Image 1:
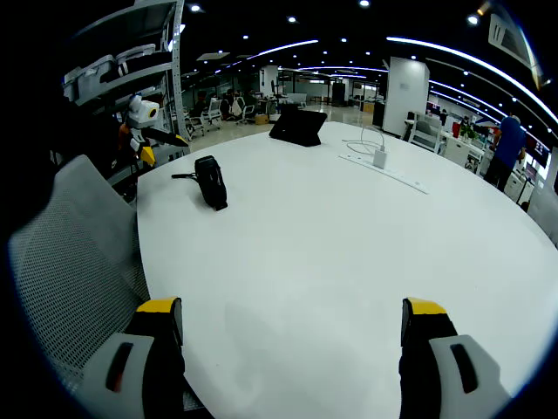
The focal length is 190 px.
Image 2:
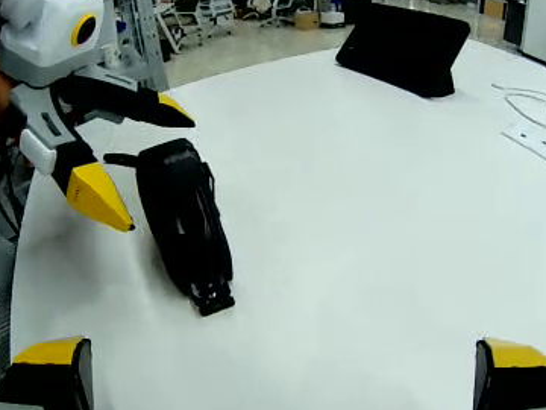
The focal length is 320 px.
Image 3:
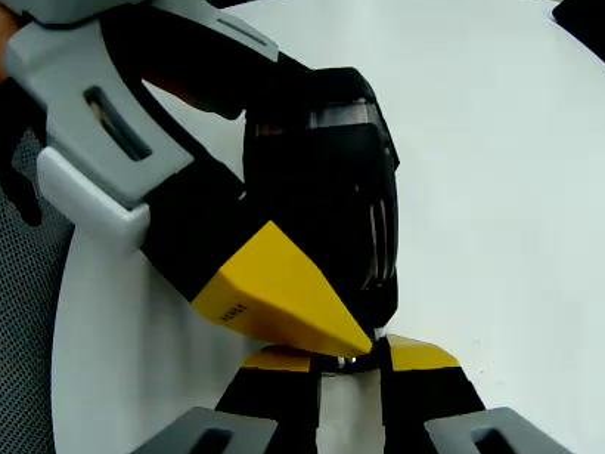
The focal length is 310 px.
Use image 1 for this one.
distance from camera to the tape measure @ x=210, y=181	12.6 inches.
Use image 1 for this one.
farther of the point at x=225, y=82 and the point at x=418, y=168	The point at x=225, y=82.
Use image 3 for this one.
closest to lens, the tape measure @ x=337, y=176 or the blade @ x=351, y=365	The tape measure.
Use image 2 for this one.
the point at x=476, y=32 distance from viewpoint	150.7 inches.
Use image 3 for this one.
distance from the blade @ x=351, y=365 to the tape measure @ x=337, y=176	3.1 inches.
